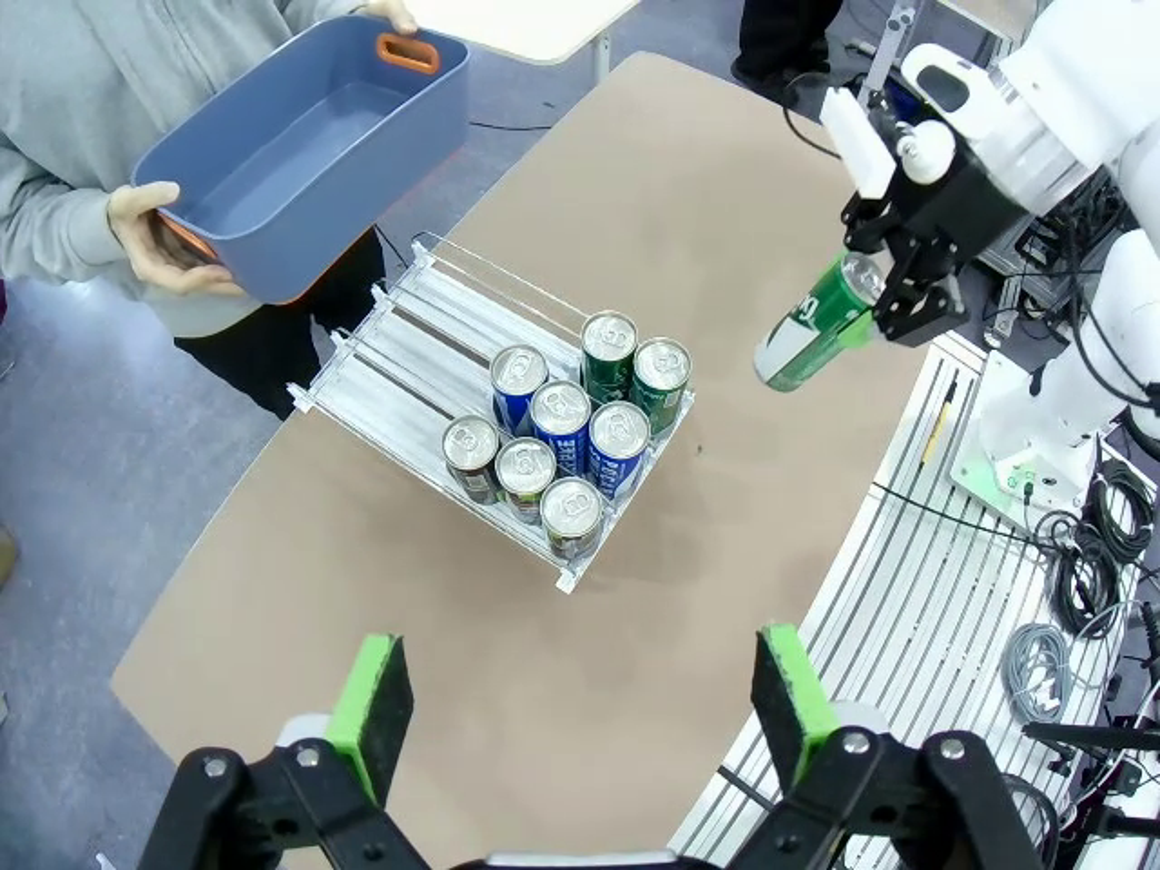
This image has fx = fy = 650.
**Question:** With the gripper opened to 2.2 cm, will the blue can at pixel (x=618, y=430) fit between the fingers?
**Answer:** no

**Question:** Tell me how far it is between the dark can at pixel (x=468, y=439) and the blue can at pixel (x=618, y=430). [centimeters]
**Answer:** approx 13.1 cm

**Question:** Estimate how far from the lens the dark can at pixel (x=468, y=439) is. [centimeters]
**Answer:** The dark can at pixel (x=468, y=439) sits about 56.1 cm away.

**Question:** From this vantage point, how far off is the blue can at pixel (x=618, y=430), in centimeters?
**Answer:** About 54.5 cm.

